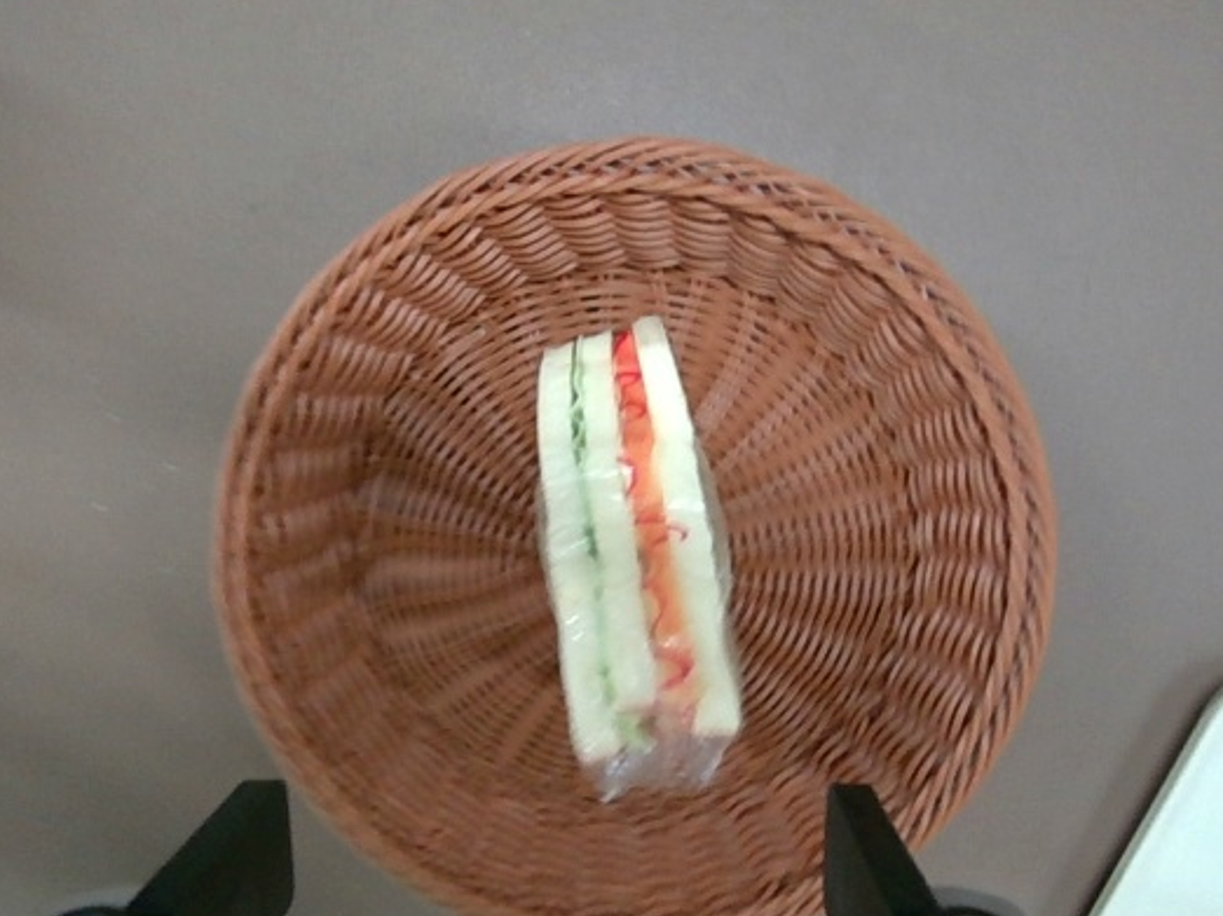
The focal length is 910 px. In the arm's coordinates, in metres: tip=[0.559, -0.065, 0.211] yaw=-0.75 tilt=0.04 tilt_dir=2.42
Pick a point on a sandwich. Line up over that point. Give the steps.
Sandwich: pixel (631, 554)
Going straight down, the gripper lands at: (600, 633)
Error right in the picture ≈ 0.008 m
Error up in the picture ≈ 0.020 m
Picture right, in the arm's axes = (cos(yaw), sin(yaw)) = (cos(-0.75), sin(-0.75)) = (0.732, -0.682)
Picture up, in the arm's axes = (-sin(yaw), cos(yaw)) = (0.682, 0.732)
Move = error right × picture right + error up × picture up = 0.008 × (0.732, -0.682) + 0.020 × (0.682, 0.732) = (0.019, 0.009) m
Target = tip + move = (0.559, -0.065) + (0.019, 0.009) = (0.578, -0.056) m
Distance to move = √(0.019² + 0.009²) = 0.021 m
Lined up before the move (within 0.02 m)? 0.021 ≥ 0.02, so no
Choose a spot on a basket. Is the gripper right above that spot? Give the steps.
Basket: pixel (380, 518)
Going straight down, the gripper lands at: (600, 633)
Error right in the picture ≈ -0.094 m
Error up in the picture ≈ 0.015 m
Picture right, in the arm's axes = (cos(yaw), sin(yaw)) = (cos(-0.75), sin(-0.75)) = (0.732, -0.682)
Picture up, in the arm's axes = (-sin(yaw), cos(yaw)) = (0.682, 0.732)
Move = error right × picture right + error up × picture up = -0.094 × (0.732, -0.682) + 0.015 × (0.682, 0.732) = (-0.059, 0.075) m
Target = tip + move = (0.559, -0.065) + (-0.059, 0.075) = (0.500, 0.010) m
Distance to move = √((-0.059)² + 0.075²) = 0.095 m
Lined up (within 0.02 m)? 0.095 ≥ 0.02, so no
